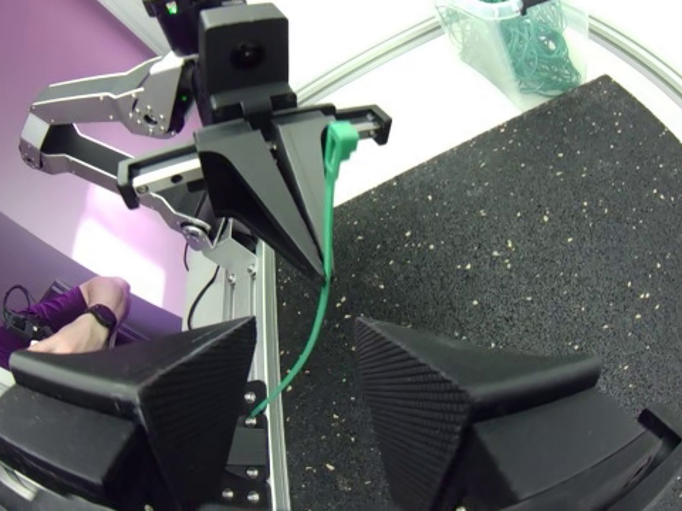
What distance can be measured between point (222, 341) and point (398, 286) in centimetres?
27.6

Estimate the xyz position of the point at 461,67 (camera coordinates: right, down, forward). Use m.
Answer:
(0.223, -0.330, 0.479)

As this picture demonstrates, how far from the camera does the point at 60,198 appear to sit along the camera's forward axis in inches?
39.26

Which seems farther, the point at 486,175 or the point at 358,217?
the point at 358,217

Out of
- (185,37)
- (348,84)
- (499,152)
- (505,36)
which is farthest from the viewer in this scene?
(348,84)

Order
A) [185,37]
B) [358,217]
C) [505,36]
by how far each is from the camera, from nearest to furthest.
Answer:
[185,37] < [505,36] < [358,217]

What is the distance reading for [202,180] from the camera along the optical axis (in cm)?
16.4

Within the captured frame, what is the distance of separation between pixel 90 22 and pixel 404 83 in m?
2.390

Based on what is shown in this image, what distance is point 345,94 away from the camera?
2.016ft

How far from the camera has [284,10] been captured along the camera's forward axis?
51.5 centimetres

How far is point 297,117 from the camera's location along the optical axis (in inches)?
6.29

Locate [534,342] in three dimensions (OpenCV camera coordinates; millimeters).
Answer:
(175, 79, 245)

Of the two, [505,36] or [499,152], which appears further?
[499,152]

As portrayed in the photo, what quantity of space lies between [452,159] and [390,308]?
8.07 inches

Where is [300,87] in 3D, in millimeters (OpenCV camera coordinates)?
(-86, -384, 663)

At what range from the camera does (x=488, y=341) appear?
27.1cm

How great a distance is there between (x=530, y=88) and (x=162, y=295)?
5.294ft

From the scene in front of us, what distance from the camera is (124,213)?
1330 millimetres

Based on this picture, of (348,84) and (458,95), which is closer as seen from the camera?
(458,95)

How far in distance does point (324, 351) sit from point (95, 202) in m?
1.442

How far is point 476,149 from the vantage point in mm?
372

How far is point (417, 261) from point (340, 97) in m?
0.442

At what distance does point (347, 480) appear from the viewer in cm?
26.4
